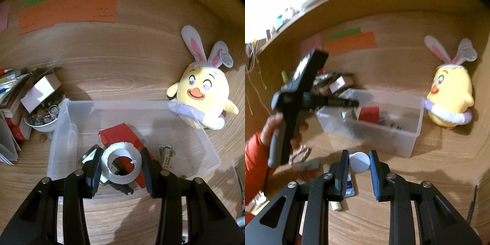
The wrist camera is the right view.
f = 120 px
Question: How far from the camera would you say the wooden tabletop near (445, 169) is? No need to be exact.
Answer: 19 centimeters

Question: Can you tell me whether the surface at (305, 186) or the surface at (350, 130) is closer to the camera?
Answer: the surface at (305, 186)

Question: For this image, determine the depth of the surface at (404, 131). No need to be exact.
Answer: 20 centimeters

